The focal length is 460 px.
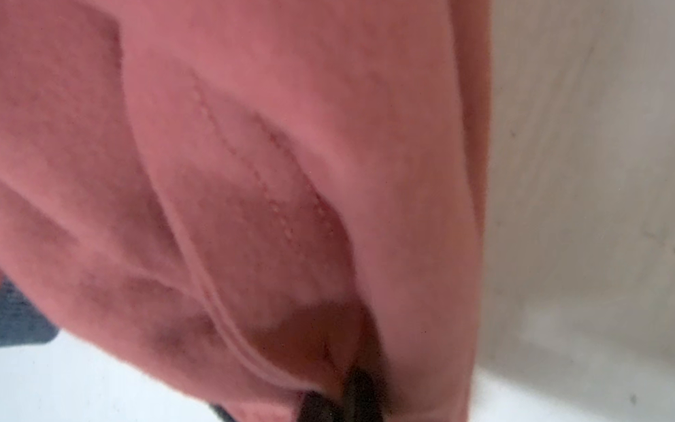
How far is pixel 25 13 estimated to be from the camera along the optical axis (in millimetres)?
63

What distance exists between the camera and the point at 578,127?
0.08 meters

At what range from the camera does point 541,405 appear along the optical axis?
4.42 inches

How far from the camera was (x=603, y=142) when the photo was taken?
82 mm

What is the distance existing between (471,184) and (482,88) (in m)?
0.02

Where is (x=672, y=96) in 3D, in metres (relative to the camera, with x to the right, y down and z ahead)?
(0.057, -0.019, 0.076)

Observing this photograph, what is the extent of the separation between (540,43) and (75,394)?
0.546 ft

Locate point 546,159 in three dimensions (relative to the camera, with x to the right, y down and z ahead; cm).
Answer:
(4.0, -1.0, 8.6)

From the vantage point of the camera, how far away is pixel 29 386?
16.2 centimetres

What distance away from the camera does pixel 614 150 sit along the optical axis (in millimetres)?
82

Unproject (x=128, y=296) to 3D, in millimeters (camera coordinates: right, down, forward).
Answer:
(-44, 16, 99)

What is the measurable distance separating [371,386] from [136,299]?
51 millimetres

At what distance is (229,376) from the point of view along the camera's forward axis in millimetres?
106

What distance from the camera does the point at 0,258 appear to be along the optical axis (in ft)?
0.30

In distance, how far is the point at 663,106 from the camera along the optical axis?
77 millimetres
